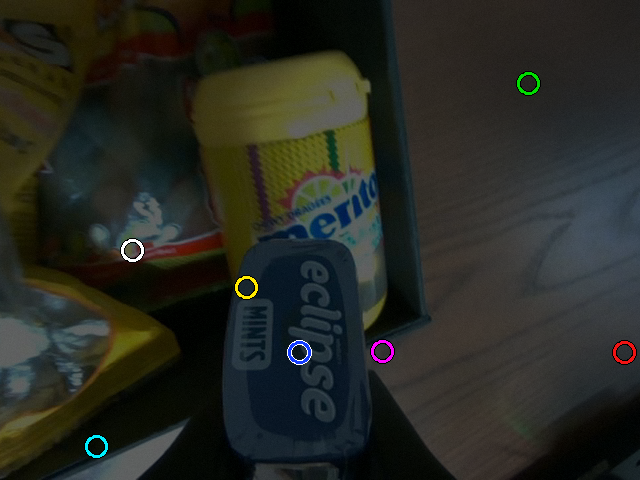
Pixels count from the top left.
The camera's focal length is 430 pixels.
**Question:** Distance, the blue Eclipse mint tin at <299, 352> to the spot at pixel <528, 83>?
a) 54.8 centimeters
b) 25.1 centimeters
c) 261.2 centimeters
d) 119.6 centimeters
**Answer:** b

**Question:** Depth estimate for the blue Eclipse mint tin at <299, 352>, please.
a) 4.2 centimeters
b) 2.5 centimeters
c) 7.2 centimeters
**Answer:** c

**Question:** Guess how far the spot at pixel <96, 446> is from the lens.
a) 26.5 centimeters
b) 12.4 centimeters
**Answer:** b

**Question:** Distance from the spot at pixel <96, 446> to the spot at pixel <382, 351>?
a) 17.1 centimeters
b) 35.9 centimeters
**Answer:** a

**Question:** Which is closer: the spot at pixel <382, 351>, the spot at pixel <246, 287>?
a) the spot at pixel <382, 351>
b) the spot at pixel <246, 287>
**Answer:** b

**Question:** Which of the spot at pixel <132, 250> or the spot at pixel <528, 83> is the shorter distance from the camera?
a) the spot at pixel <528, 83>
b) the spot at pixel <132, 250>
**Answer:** b

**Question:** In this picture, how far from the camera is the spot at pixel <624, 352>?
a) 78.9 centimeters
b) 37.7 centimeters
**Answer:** b

